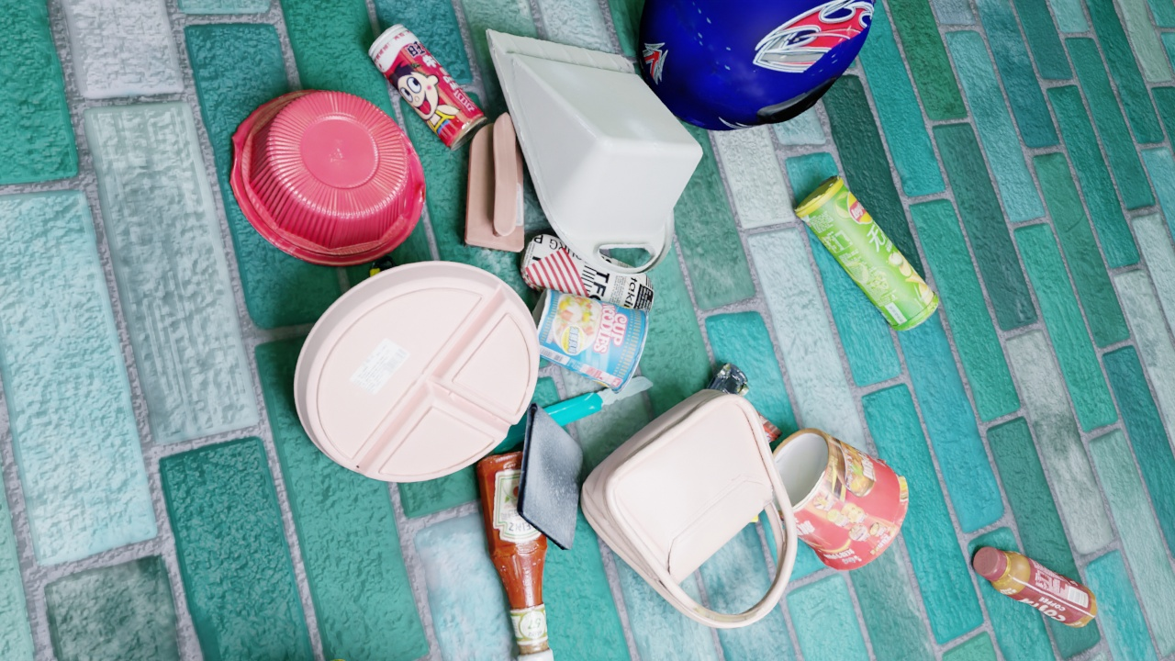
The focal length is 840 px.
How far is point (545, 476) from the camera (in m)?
0.825
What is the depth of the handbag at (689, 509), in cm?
86.6
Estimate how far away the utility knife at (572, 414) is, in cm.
90.3
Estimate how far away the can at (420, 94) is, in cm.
90.2
